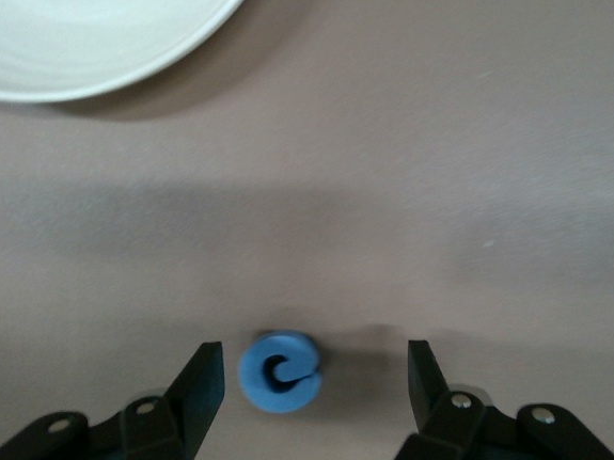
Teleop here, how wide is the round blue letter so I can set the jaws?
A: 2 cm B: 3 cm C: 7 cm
B
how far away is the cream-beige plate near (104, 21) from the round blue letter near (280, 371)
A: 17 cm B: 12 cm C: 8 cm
A
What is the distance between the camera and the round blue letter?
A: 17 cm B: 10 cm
A
